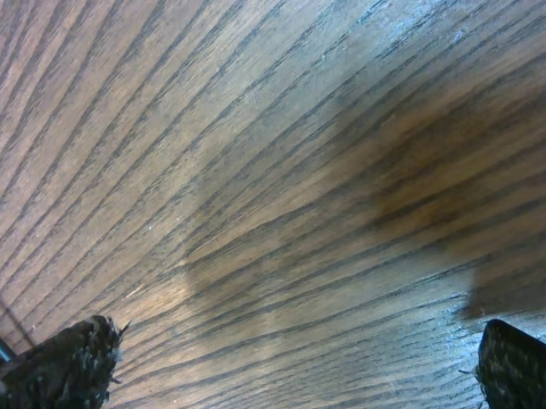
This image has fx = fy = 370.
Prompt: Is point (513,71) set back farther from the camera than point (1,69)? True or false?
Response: False

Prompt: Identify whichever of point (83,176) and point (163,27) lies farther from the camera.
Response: Point (83,176)

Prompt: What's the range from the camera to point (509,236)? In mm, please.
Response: 92 millimetres

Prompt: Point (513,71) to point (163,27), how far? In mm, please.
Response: 96 millimetres

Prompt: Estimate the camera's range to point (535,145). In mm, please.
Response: 84 millimetres

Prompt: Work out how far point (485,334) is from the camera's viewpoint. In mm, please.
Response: 90 millimetres

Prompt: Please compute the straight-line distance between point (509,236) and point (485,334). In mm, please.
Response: 26 millimetres

